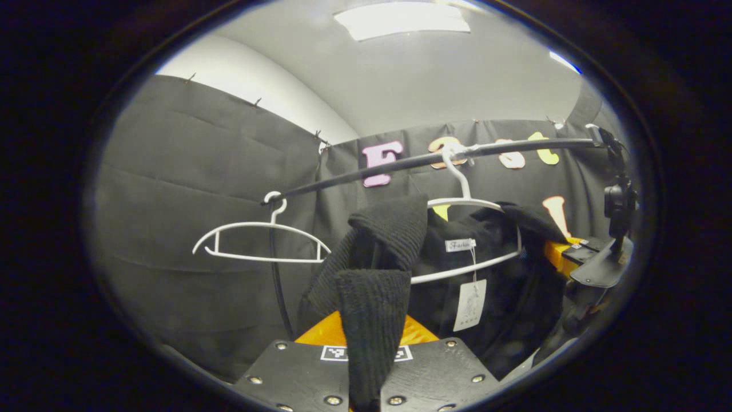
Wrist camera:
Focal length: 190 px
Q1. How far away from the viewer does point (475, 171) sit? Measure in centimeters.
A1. 83.8 cm.

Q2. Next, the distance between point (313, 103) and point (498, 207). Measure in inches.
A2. 97.5 in.

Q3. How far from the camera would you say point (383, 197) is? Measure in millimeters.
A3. 1141 mm.

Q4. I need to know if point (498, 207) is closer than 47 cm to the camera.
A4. Yes.

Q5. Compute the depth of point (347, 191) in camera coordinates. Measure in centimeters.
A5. 126.5 cm.

